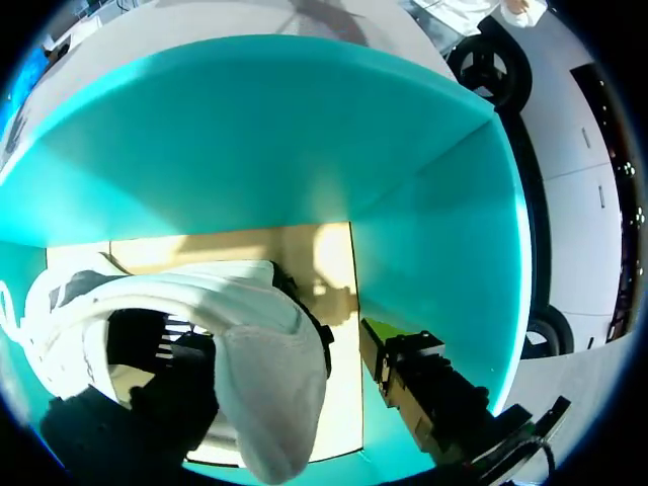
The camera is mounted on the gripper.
Tell me the depth offset from the spot at (452,152) to the spot at (369,394). (in centimeters) 8.9 cm
Tell me the depth offset from the spot at (210,218) to the spot at (361,252). (in centimeters) 4.0 cm
Tell me the depth offset from the spot at (471,272) to the spot at (276,264). (in centimeters) 8.9 cm
How far into the scene is the spot at (177,208), counting from the camera (centimeters)? 9.0 cm
